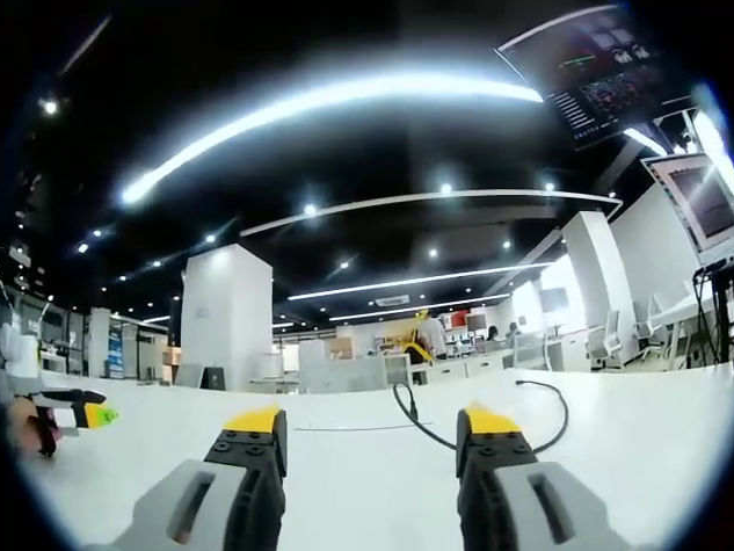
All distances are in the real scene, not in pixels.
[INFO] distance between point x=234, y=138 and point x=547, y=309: 470 cm
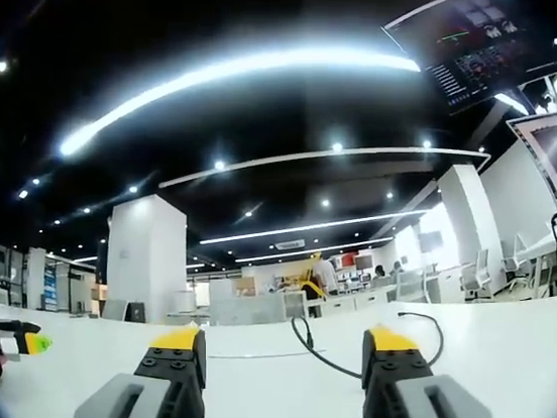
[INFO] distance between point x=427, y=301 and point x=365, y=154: 238 cm
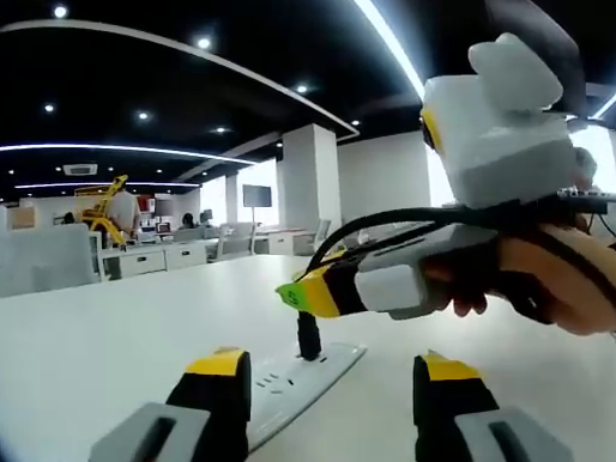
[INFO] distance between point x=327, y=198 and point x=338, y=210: 36 cm
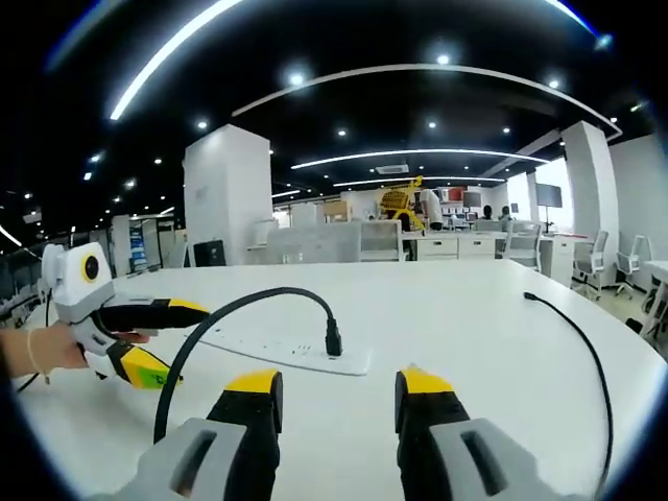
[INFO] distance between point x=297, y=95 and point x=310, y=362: 339 cm
